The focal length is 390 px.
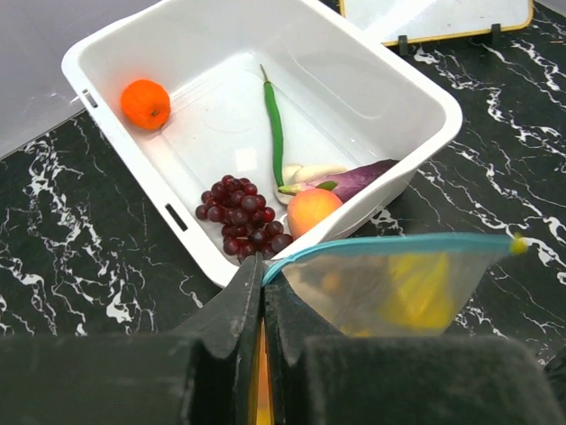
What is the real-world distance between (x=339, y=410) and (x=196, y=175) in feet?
1.830

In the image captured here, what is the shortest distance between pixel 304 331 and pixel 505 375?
5.1 centimetres

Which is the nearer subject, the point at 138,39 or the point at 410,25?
the point at 138,39

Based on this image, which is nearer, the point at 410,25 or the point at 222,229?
the point at 222,229

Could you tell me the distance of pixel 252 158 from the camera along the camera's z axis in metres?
0.573

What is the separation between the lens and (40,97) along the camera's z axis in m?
0.612

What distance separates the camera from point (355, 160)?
1.847ft

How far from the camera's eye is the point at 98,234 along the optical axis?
1.771 ft

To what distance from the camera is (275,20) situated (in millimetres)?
583

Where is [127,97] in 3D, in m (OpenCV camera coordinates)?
(-0.231, -0.170, 0.569)

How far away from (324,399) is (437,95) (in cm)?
44.9

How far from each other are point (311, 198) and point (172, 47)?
33.4 cm

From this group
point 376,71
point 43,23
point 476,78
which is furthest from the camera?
point 476,78

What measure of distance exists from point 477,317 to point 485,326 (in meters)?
0.012

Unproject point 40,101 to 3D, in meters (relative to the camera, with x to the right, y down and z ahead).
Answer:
(-0.396, -0.181, 0.617)

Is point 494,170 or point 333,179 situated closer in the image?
point 333,179

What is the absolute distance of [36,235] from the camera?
545mm

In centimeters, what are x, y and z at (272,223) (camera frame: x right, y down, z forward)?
(-1.3, 1.3, 46.6)

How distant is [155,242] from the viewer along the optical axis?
528 mm

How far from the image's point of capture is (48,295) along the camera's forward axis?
0.503 m

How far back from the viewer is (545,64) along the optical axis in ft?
2.044

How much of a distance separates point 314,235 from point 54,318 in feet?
1.204

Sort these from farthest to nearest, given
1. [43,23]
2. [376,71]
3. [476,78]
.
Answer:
[476,78] > [43,23] > [376,71]
